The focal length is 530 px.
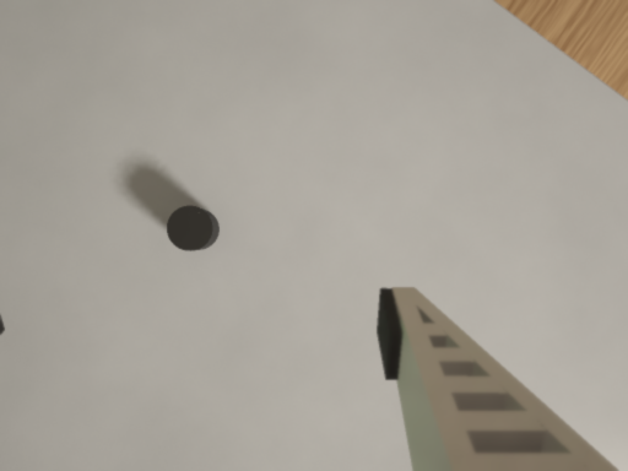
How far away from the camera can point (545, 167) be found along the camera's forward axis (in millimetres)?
281

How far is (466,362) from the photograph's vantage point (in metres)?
0.082

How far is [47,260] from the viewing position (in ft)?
0.873

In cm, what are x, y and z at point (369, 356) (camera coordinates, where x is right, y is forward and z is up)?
(2.9, 27.5, -6.2)

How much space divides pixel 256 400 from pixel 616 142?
23.2cm

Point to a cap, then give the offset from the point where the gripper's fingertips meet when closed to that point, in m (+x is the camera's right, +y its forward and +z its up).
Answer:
[193,228], offset (-0.030, 0.137, 0.018)

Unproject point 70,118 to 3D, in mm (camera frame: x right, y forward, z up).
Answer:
(-122, 267, 59)

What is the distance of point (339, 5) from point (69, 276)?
0.195 meters

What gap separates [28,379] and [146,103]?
0.492 ft

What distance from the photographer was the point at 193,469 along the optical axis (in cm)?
26.9

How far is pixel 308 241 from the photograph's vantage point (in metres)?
0.273

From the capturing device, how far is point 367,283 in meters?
0.275

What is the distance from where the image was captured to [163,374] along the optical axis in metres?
0.269

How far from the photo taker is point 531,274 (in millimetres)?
280

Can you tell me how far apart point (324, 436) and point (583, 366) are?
14.1 centimetres
